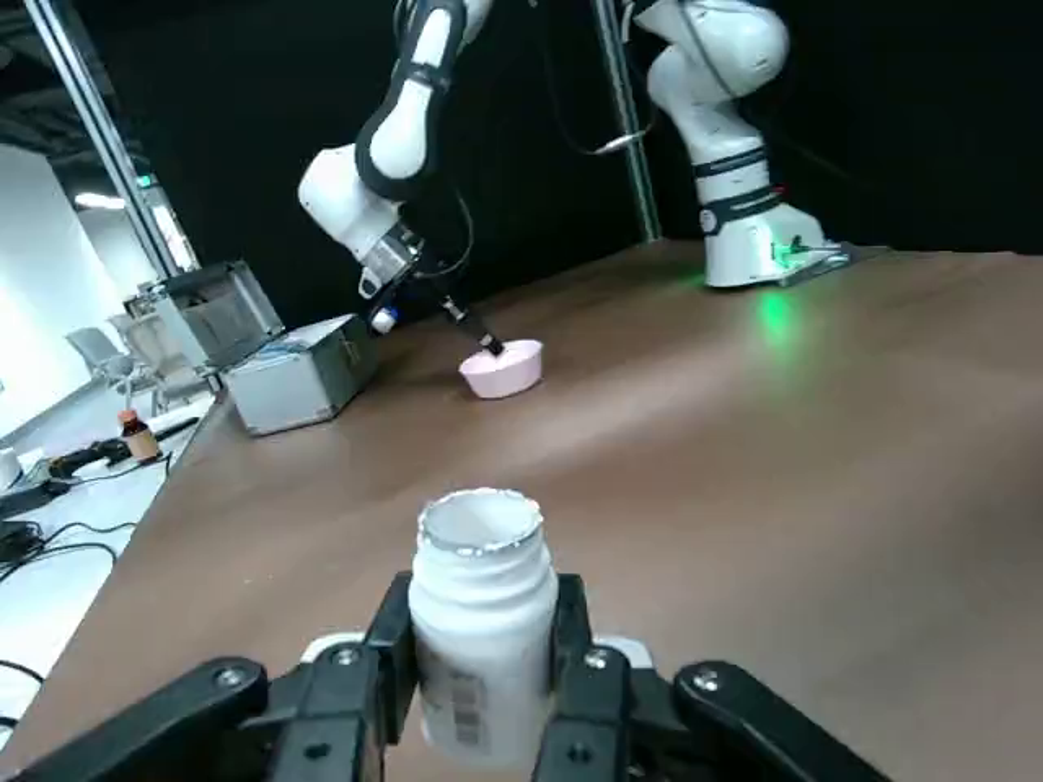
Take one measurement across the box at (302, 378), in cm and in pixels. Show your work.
Physical size ≈ 27.6 cm
Edges: (239, 409), (374, 344)
Size in pixels = √((374 - 239)² + (409 - 344)²) = 150 px
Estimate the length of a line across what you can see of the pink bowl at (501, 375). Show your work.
Physical size ≈ 10.7 cm
Edges: (467, 383), (540, 357)
Size in pixels = √((540 - 467)² + (383 - 357)²) = 77 px
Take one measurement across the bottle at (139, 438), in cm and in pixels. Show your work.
Physical size ≈ 9.7 cm
Edges: (124, 411), (151, 460)
Size in pixels = √((151 - 124)² + (460 - 411)²) = 56 px
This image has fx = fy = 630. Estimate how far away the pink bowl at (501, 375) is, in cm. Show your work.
Distance from the camera = focal length × physical size / size in pixels = 630 × 10.7 / 77 = 87.5 cm
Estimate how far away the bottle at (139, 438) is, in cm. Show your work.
Distance from the camera = focal length × physical size / size in pixels = 630 × 9.7 / 56 = 109.1 cm
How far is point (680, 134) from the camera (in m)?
1.011
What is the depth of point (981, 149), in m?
0.808
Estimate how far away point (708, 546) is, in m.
0.458
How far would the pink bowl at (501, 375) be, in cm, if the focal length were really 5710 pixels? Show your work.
Distance from the camera = focal length × physical size / size in pixels = 5710 × 10.7 / 77 = 793.5 cm
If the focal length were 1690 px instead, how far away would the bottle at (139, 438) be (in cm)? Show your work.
Distance from the camera = focal length × physical size / size in pixels = 1690 × 9.7 / 56 = 292.7 cm
